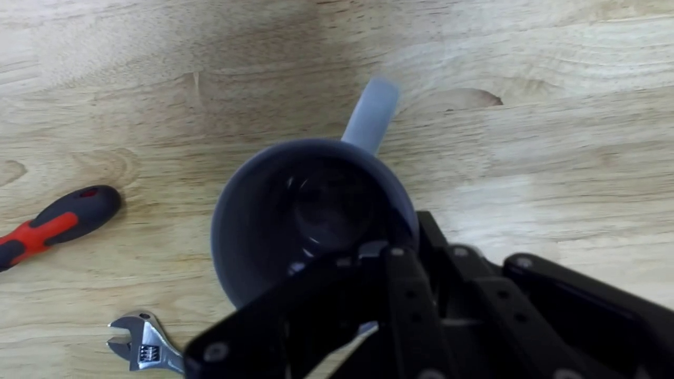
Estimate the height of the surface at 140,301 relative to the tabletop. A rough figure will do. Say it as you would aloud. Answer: zero inches
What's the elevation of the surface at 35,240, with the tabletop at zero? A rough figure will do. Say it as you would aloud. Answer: one inch
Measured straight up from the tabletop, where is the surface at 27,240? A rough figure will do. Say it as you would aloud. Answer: one inch
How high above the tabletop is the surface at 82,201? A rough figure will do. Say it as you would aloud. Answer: one inch
